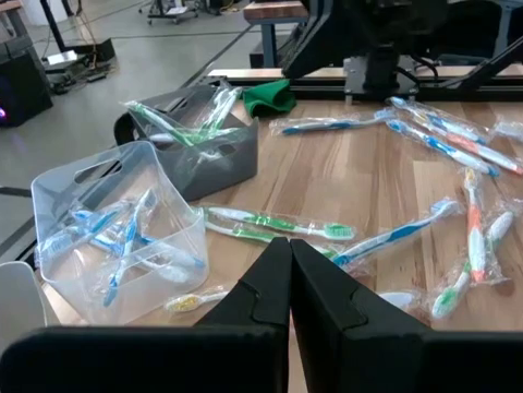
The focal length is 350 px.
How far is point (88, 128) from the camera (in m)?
2.81
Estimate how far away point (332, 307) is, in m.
0.07
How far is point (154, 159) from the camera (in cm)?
43.3
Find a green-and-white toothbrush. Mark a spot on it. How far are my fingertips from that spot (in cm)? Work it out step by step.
Where the fingertips would meet: pixel (289, 261), depth: about 11.0 cm
Green-and-white toothbrush: pixel (331, 230), depth: about 38.7 cm
Ahead = object depth - fingertip depth = 38.7 - 11.0 = 27.7 cm
Right of the fingertips: about 7.2 cm
Down from the fingertips: about 1.5 cm
Distance = sqrt(ahead^2 + right^2 + down^2) = sqrt(27.7^2 + 7.2^2 + 1.5^2) = 28.7 cm
